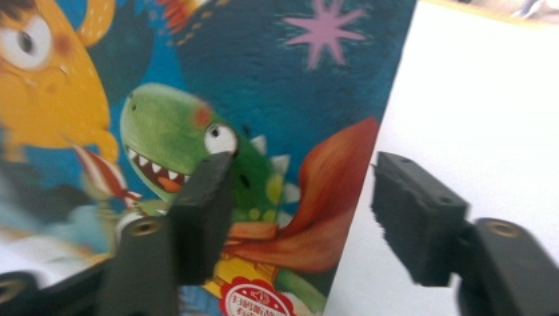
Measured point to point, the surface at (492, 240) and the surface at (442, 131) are 18.1 centimeters apart.
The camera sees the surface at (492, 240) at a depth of 6.0 centimeters.
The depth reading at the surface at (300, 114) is 8.4 centimeters.
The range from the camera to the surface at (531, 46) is 27.6 centimeters.
